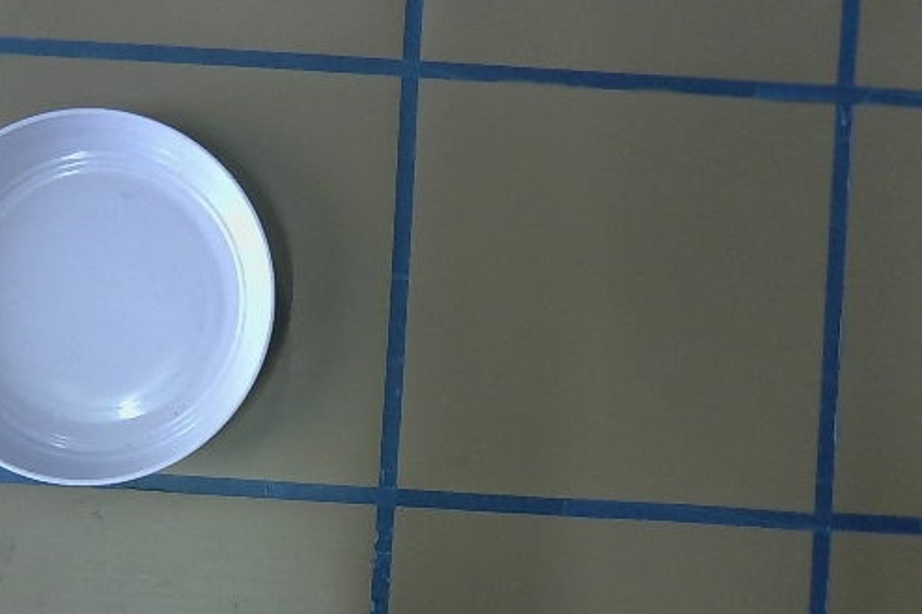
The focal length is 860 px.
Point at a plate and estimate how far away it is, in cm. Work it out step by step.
Location: (86, 295)
Edge pixels: (85, 109), (85, 484)
Apparent size = 484 - 109 = 375 px
True size ≈ 19.7 cm
Distance = focal length × true size / apparent size = 860 × 19.7 / 375 = 45.2 cm
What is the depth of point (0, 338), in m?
0.472
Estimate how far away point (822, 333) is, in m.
0.475
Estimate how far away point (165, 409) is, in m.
0.470
